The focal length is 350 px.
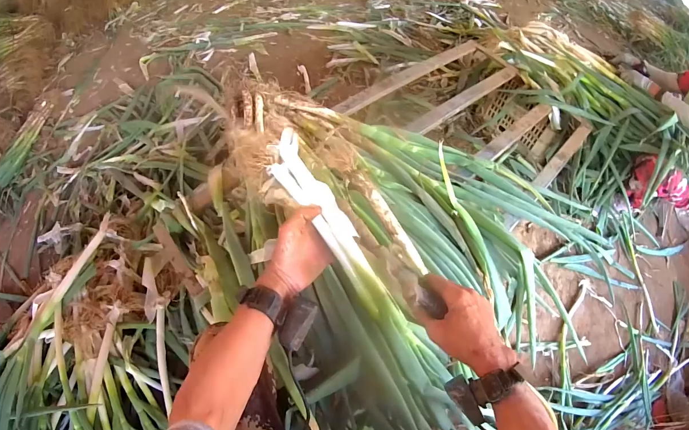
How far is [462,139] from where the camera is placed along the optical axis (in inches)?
51.34

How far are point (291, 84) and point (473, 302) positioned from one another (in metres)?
1.282

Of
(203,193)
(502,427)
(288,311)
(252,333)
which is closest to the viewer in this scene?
(502,427)

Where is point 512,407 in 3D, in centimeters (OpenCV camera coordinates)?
(19.0, 21.9, 32.4)

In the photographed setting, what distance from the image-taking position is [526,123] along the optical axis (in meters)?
0.905

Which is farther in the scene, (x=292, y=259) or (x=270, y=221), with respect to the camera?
(x=270, y=221)

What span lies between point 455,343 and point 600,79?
120.4 cm

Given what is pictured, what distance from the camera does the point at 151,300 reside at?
2.687 ft

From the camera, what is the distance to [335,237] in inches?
20.34

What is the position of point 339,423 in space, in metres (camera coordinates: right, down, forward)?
(-0.015, 0.366, 0.540)

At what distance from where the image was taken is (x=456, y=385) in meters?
0.379

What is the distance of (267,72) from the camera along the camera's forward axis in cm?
146.0

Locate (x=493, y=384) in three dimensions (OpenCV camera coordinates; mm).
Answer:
(172, 197, 347)

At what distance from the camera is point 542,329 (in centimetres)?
91.8

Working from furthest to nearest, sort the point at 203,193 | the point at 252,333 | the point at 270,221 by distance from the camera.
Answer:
the point at 203,193 → the point at 270,221 → the point at 252,333

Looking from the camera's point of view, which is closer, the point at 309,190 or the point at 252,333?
the point at 252,333

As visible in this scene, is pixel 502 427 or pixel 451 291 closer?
pixel 502 427

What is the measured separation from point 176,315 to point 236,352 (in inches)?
25.14

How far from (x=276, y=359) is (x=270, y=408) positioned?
0.094 m

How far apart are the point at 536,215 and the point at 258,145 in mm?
654

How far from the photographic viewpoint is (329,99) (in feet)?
4.469

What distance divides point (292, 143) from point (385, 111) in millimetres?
950

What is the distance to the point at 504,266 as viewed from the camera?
71.5 centimetres
